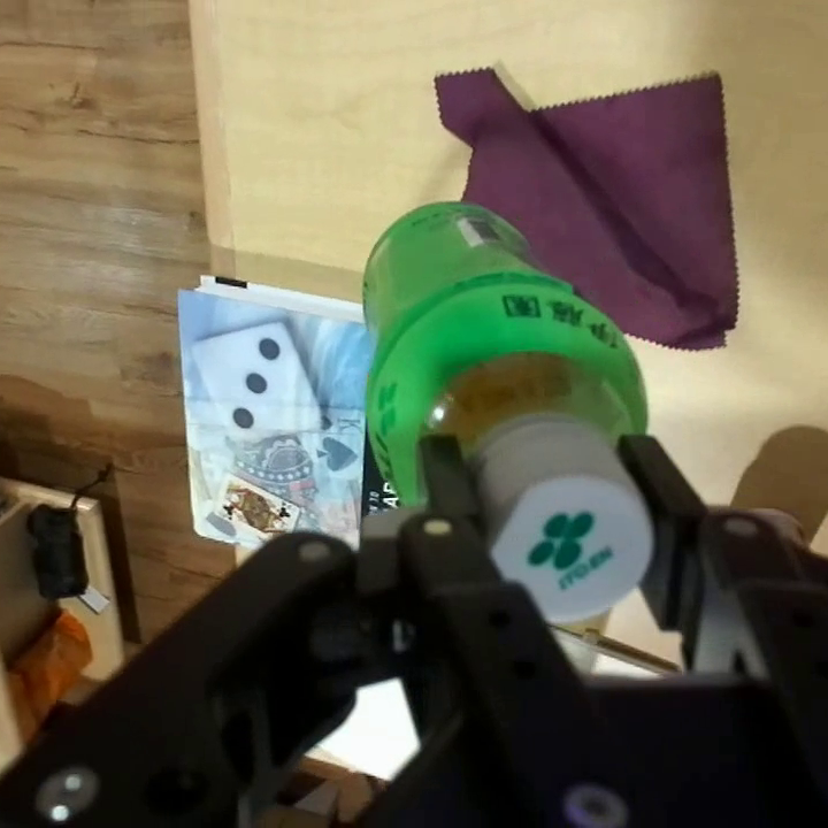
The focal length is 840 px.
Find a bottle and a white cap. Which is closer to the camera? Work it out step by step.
Bottle: pixel (503, 360), depth ≈ 17.8 cm
White cap: pixel (568, 524), depth ≈ 14.4 cm
Comparison: 14.4 < 17.8
Answer: white cap
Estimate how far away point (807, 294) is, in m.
0.445
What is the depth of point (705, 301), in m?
0.460
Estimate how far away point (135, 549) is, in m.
1.960
